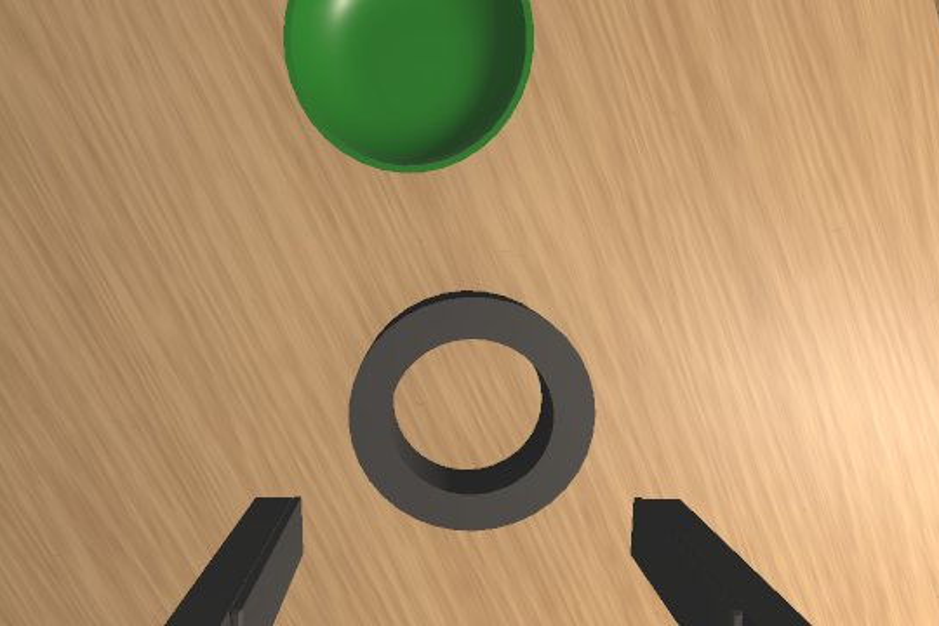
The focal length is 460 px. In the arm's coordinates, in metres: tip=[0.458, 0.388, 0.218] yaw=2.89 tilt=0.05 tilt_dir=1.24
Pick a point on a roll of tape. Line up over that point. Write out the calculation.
Roll of tape: at (505, 479)
Going straight down, the gripper lands at: (448, 376)
Error right in the image ≈ 0.027 m
Error up in the image ≈ -0.046 m
Image right, in the arm's axes = (cos(yaw), sin(yaw)) = (cos(2.89), sin(2.89)) = (-0.969, 0.249)
Image up, in the arm's axes = (-sin(yaw), cos(yaw)) = (-0.249, -0.969)
Move = error right * image right + error up * image up = 0.027 * (-0.969, 0.249) + (-0.046) * (-0.249, -0.969) = (-0.015, 0.051) m
Target = tip + move = (0.458, 0.388) + (-0.015, 0.051) = (0.443, 0.439) m
Distance to move = sqrt((-0.015)^2 + 0.051^2) = 0.053 m
Lined up before moving (within 0.02 m)? 0.053 >= 0.02, so no
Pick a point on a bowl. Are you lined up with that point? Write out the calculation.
Bowl: at (409, 75)
Going straight down, the gripper lands at: (448, 376)
Error right in the image ≈ -0.018 m
Error up in the image ≈ 0.142 m
Image right, in the arm's axes = (cos(yaw), sin(yaw)) = (cos(2.89), sin(2.89)) = (-0.969, 0.249)
Image up, in the arm's axes = (-sin(yaw), cos(yaw)) = (-0.249, -0.969)
Move = error right * image right + error up * image up = -0.018 * (-0.969, 0.249) + 0.142 * (-0.249, -0.969) = (-0.018, -0.142) m
Target = tip + move = (0.458, 0.388) + (-0.018, -0.142) = (0.440, 0.246) m
Distance to move = sqrt((-0.018)^2 + (-0.142)^2) = 0.143 m
Lined up (within 0.02 m)? 0.143 >= 0.02, so no
